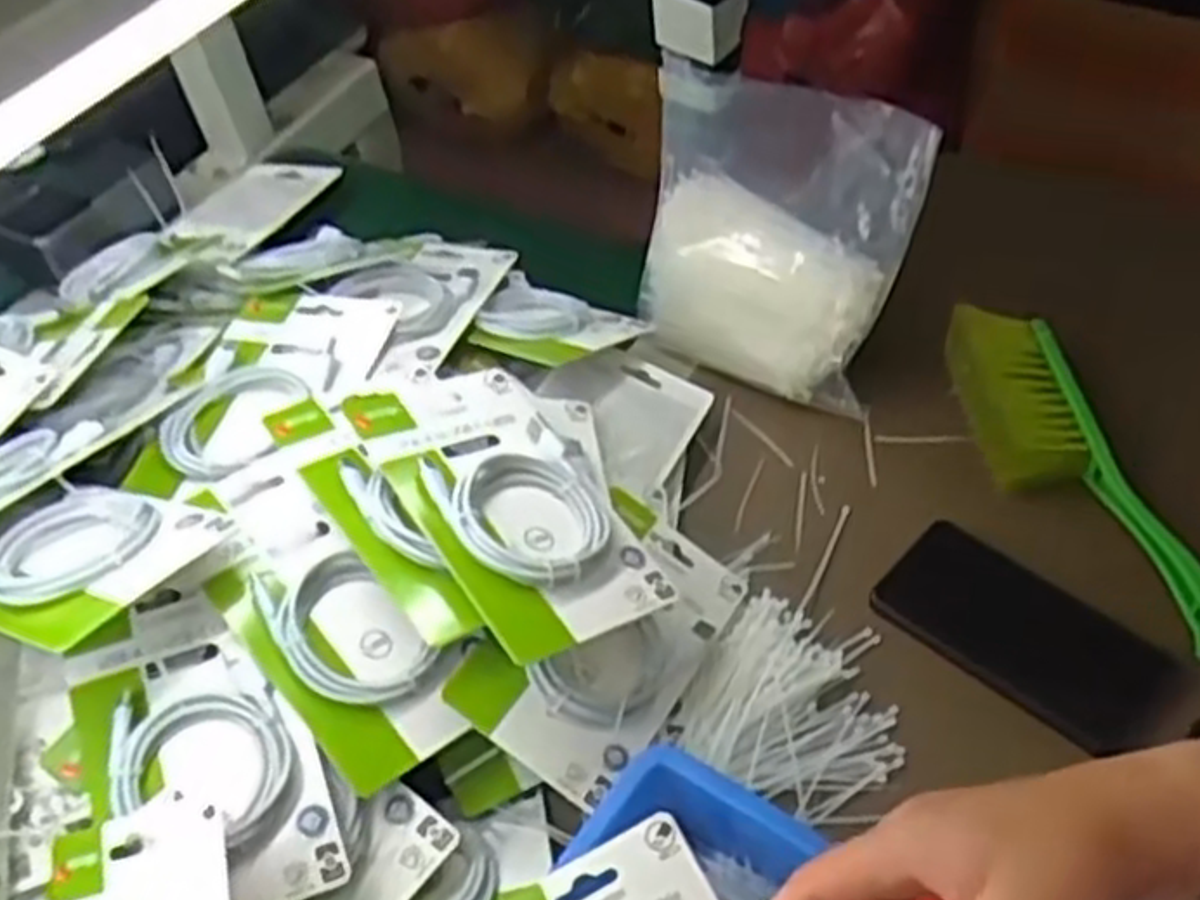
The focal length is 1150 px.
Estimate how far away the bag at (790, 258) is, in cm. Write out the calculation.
Opposite edges: (808, 89), (747, 386)
Real size ≈ 19.9 cm
Size in pixels = √((808 - 747)² + (386 - 89)²) = 303 px
Distance from the camera = focal length · real size / size in pixels = 1150 · 19.9 / 303 = 75.5 cm
